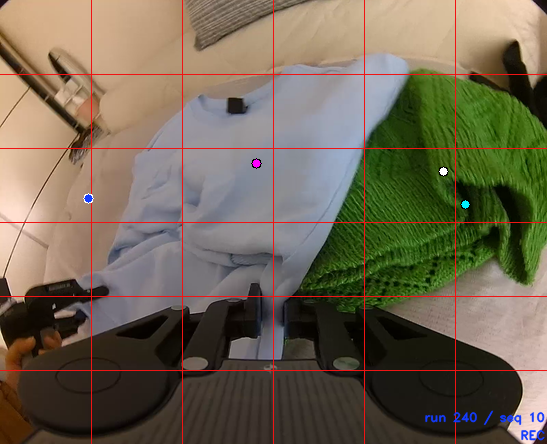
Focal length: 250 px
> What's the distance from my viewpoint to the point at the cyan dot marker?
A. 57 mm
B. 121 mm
B. 121 mm
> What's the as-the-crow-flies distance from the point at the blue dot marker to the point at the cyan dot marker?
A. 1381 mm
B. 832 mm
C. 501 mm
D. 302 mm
B. 832 mm
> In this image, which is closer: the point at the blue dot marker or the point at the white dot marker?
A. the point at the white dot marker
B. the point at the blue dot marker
A. the point at the white dot marker
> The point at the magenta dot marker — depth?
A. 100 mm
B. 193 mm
B. 193 mm
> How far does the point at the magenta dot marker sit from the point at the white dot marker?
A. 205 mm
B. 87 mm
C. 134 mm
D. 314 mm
C. 134 mm
